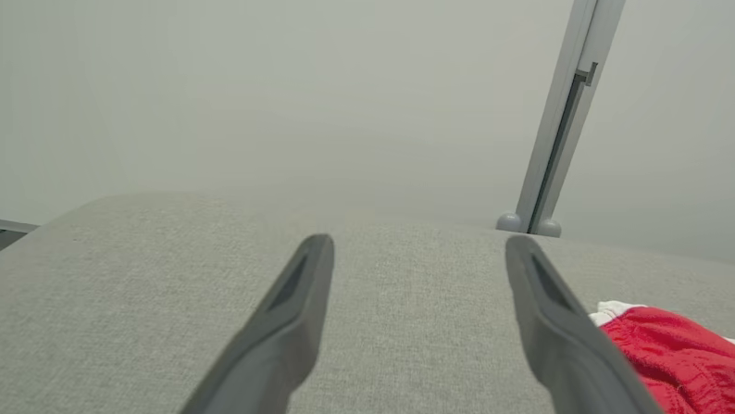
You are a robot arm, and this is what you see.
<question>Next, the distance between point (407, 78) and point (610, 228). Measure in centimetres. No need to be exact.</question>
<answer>43 cm.</answer>
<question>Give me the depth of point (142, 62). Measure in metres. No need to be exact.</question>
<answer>0.76 m.</answer>
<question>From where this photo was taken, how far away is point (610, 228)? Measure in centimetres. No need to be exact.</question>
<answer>74 cm.</answer>
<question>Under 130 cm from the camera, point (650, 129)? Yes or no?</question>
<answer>Yes.</answer>
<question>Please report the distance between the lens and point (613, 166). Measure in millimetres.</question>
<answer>694 mm.</answer>
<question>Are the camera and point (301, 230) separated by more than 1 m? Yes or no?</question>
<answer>No.</answer>
